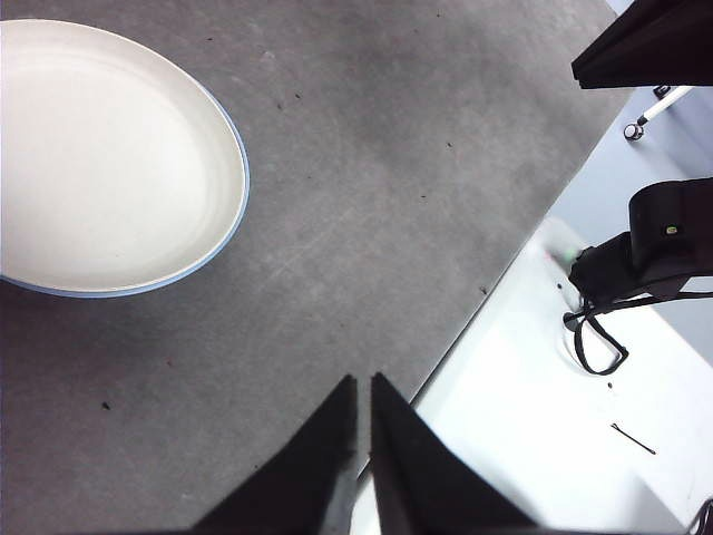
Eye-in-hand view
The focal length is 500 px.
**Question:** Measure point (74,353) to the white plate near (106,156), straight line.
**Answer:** 5.1in

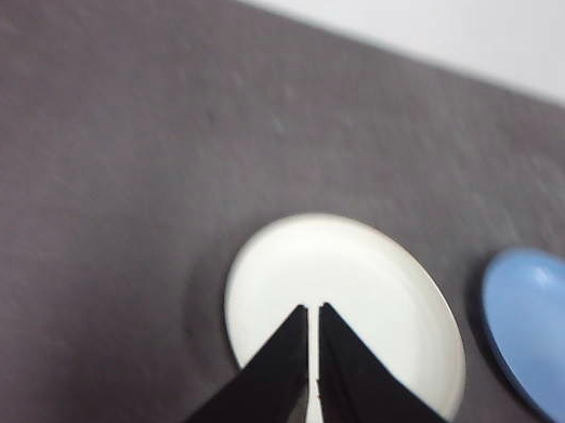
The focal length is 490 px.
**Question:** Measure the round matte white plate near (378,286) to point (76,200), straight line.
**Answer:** 10.4in

